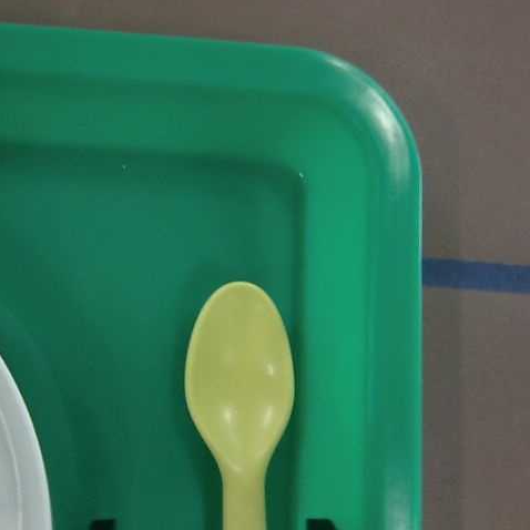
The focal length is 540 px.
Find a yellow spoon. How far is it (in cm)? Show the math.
Position in the image: (237, 364)
Edge pixels: (187, 405), (292, 405)
Span in pixels = 292 − 187 = 105 px
Actual span ≈ 3.3 cm
Distance = focal length × actual span / span in pixels = 540 × 3.3 / 105 = 17.0 cm
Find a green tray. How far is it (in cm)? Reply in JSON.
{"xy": [82, 180], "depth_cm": 18.5}
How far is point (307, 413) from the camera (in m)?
0.177
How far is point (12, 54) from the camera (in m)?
0.154
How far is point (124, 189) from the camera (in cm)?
18.5
